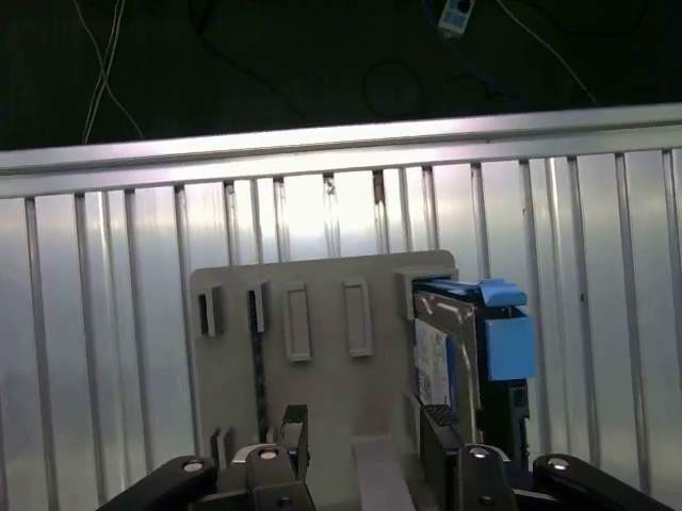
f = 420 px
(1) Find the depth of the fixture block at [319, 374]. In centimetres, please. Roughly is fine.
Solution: 33 cm.
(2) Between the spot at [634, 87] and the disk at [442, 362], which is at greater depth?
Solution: The spot at [634, 87].
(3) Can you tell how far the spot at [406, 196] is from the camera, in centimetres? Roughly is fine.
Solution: 34 cm.
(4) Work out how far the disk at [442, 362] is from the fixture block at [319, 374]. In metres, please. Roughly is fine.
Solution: 0.12 m.
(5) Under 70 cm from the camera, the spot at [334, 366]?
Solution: Yes.
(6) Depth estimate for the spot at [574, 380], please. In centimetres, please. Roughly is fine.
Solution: 34 cm.
